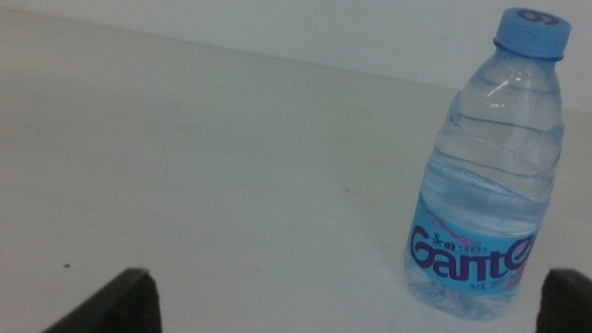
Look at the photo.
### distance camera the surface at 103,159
The surface at 103,159 sits about 45.1 cm away.

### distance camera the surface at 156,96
The surface at 156,96 sits about 54.3 cm away.

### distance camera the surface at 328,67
The surface at 328,67 sits about 64.4 cm away.

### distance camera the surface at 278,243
The surface at 278,243 sits about 39.5 cm away.

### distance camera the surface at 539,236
The surface at 539,236 sits about 43.6 cm away.

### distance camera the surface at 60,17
The surface at 60,17 sits about 66.8 cm away.

